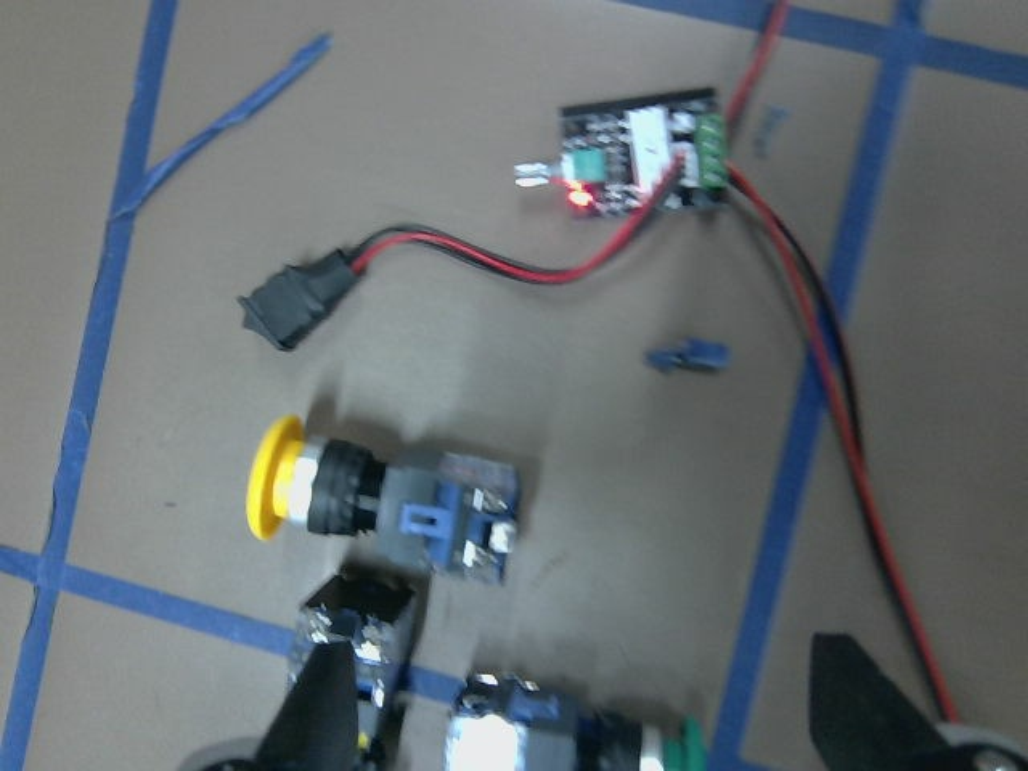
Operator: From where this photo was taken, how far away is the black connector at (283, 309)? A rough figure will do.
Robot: 24 centimeters
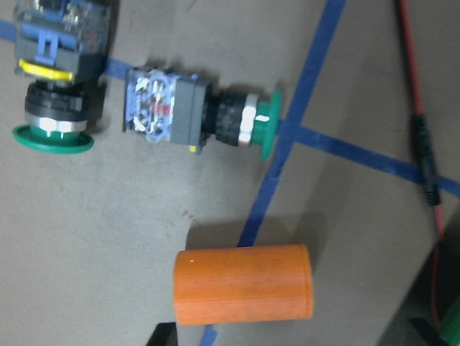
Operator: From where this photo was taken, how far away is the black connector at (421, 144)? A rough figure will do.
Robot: 22 centimeters
